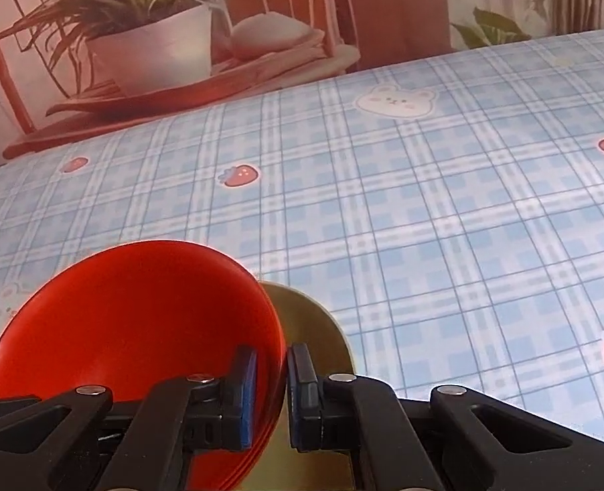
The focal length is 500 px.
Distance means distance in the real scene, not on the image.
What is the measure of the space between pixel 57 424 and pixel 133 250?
105 millimetres

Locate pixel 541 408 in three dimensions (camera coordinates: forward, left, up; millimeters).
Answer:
(195, -106, -72)

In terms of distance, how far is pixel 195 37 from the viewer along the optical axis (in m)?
0.498

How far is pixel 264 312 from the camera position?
0.150 meters

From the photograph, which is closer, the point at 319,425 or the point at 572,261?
the point at 319,425

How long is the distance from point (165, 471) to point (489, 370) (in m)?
0.187

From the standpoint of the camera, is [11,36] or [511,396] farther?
[11,36]

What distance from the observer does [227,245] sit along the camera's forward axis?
30.8 cm

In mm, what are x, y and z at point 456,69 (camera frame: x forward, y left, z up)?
(397, -134, 149)

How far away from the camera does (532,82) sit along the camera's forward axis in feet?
1.184

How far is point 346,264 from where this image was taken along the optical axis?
27.7cm

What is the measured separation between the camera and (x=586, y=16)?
0.499 metres

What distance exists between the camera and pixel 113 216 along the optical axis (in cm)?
35.6

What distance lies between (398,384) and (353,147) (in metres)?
0.185

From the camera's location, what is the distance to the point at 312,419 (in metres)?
0.095

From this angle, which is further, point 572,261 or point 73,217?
point 73,217

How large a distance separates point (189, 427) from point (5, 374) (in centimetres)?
10.7

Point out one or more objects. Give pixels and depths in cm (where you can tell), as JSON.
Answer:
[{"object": "plates", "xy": [315, 339]}, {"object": "red bowls", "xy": [134, 325], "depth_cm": 18.6}]
